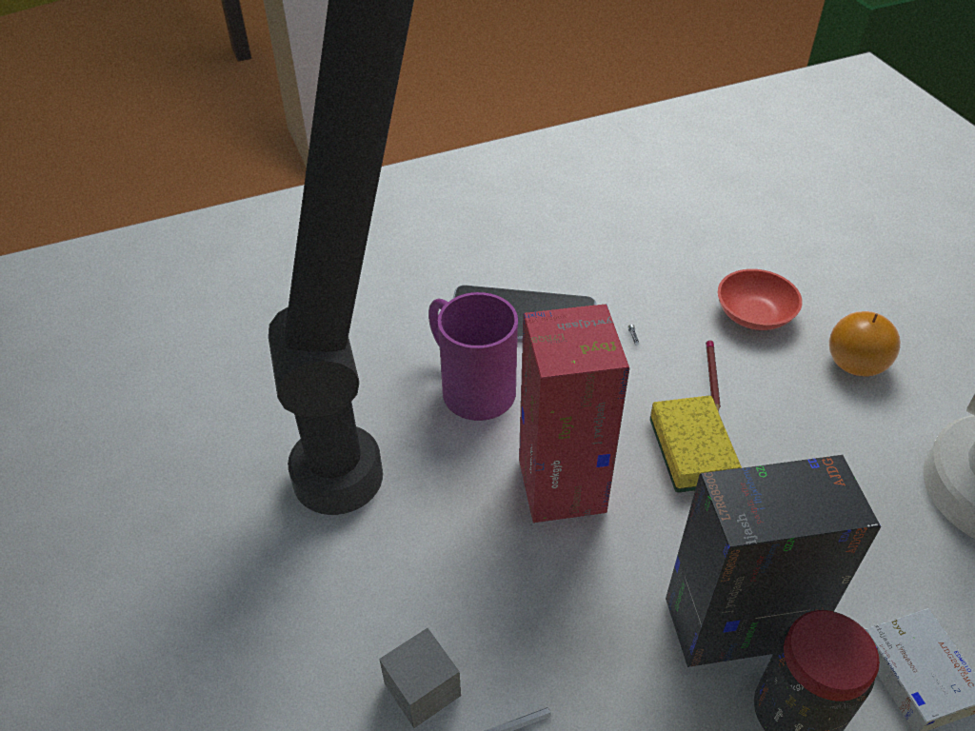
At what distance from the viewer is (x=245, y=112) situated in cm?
265.5

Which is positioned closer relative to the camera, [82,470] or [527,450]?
[527,450]

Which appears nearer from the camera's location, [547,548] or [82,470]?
[547,548]

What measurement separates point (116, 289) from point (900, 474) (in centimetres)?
82.9

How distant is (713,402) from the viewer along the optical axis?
0.856 m

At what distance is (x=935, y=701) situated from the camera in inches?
25.95

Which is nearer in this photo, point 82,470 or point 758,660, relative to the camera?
point 758,660

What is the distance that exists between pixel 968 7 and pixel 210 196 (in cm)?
181.0

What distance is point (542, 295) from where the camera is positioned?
98.3 cm

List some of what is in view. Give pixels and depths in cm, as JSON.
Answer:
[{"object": "box", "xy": [766, 554], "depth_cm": 59.0}]

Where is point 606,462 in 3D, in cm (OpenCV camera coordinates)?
(9.7, 7.9, 74.4)

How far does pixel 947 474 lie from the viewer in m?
0.784

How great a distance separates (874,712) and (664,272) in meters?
0.508

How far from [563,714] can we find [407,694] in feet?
0.398

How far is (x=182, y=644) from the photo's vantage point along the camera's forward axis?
718 mm

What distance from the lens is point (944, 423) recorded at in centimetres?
86.8

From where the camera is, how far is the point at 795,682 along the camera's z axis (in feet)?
1.982

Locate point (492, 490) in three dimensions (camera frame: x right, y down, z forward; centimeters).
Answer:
(0.5, 11.3, 81.8)
